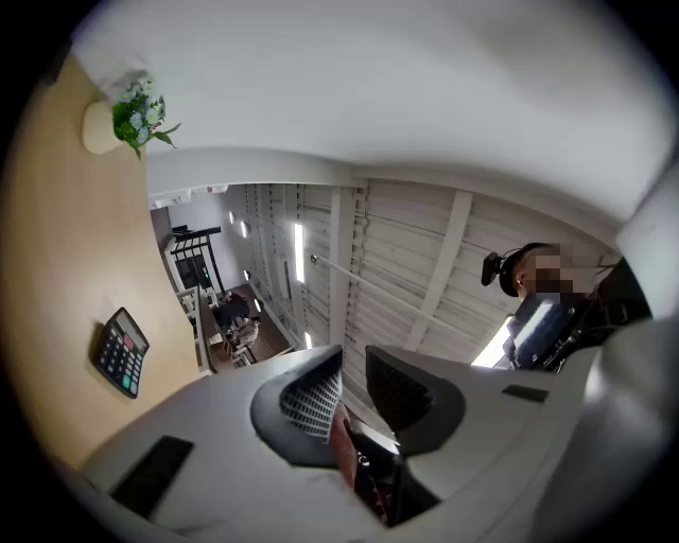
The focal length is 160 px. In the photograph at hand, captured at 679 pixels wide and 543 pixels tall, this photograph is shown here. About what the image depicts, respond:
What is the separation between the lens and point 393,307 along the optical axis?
256.8cm

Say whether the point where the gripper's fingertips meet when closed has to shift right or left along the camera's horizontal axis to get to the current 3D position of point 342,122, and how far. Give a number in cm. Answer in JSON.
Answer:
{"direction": "left", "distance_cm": 5.3}

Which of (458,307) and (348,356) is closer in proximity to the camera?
(458,307)

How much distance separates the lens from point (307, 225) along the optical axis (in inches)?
141.62

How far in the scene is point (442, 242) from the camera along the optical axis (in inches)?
68.70

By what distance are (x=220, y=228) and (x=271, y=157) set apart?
150.05 inches

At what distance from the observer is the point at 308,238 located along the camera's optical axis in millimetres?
3717

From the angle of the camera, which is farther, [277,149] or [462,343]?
[462,343]

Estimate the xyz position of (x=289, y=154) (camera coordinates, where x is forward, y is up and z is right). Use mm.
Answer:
(1204, 1006, -564)

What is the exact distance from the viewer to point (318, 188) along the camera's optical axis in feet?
9.732

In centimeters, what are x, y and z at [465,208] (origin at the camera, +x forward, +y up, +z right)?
(124.7, 53.6, 103.8)

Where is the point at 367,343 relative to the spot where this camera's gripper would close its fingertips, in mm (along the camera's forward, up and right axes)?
(3207, -1640, 332)

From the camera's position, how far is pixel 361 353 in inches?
142.49

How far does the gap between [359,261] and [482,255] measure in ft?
6.058

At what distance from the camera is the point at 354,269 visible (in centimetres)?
291.1

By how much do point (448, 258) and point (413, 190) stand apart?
93.4 cm

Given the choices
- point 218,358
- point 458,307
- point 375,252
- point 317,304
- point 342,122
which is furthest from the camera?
point 317,304

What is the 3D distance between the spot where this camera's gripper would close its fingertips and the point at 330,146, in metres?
1.277

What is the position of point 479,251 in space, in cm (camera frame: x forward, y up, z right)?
(148.5, 16.1, 138.9)

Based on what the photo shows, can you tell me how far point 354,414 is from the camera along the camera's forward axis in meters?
3.751

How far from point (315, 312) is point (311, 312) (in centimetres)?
30.9

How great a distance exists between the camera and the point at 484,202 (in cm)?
129.7

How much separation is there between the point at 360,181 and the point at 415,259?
4.223ft

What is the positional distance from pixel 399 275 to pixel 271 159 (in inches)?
82.49

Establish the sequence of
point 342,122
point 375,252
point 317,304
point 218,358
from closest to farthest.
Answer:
point 342,122, point 218,358, point 375,252, point 317,304

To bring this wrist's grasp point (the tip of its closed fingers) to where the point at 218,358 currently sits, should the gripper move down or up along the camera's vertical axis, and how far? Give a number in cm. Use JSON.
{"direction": "down", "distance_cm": 67.2}
